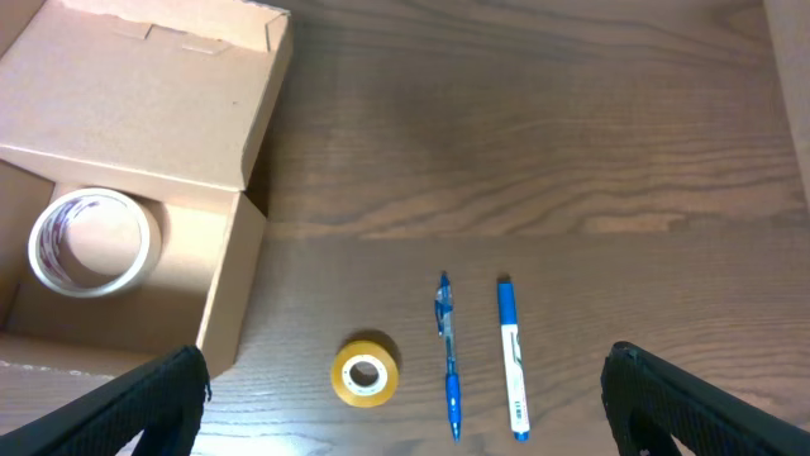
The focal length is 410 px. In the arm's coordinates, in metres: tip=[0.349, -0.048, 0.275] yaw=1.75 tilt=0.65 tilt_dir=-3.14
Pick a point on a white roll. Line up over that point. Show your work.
White roll: pixel (89, 241)
Going straight down, the gripper lands at: (361, 330)
Gap right in the image ≈ -0.238 m
Gap up in the image ≈ 0.075 m
Image right, in the arm's axes = (cos(yaw), sin(yaw)) = (cos(1.75), sin(1.75)) = (-0.178, 0.984)
Image up, in the arm's axes = (-sin(yaw), cos(yaw)) = (-0.984, -0.178)
Move = gap right × image right + gap up × image up = -0.238 × (-0.178, 0.984) + 0.075 × (-0.984, -0.178) = (-0.031, -0.248) m
Target = tip + move = (0.349, -0.048) + (-0.031, -0.248) = (0.318, -0.296) m
Distance to move = √((-0.031)² + (-0.248)²) = 0.250 m
Lined up already (within 0.02 m)? 0.250 ≥ 0.02, so no
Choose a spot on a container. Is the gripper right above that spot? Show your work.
Container: pixel (141, 115)
Going straight down, the gripper lands at: (361, 330)
Gap right in the image ≈ -0.166 m
Gap up in the image ≈ 0.152 m
Image right, in the arm's axes = (cos(yaw), sin(yaw)) = (cos(1.75), sin(1.75)) = (-0.178, 0.984)
Image up, in the arm's axes = (-sin(yaw), cos(yaw)) = (-0.984, -0.178)
Move = gap right × image right + gap up × image up = -0.166 × (-0.178, 0.984) + 0.152 × (-0.984, -0.178) = (-0.120, -0.190) m
Target = tip + move = (0.349, -0.048) + (-0.120, -0.190) = (0.229, -0.238) m
Distance to move = √((-0.120)² + (-0.190)²) = 0.225 m
Lined up (within 0.02 m)? 0.225 ≥ 0.02, so no
